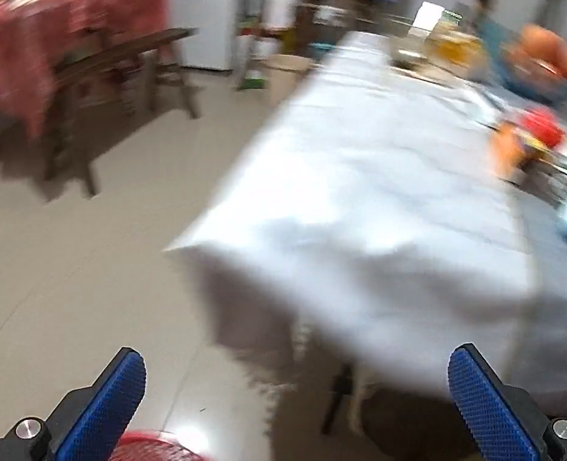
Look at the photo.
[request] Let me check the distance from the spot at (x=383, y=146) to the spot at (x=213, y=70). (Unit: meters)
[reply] 2.547 meters
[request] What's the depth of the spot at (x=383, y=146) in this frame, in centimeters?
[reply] 30.9 centimeters
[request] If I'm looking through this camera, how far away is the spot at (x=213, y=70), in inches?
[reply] 99.5 inches
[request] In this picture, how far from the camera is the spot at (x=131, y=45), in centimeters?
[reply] 144.5 centimeters
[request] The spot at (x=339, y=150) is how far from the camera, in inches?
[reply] 11.5 inches
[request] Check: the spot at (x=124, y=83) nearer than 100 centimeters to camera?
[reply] no
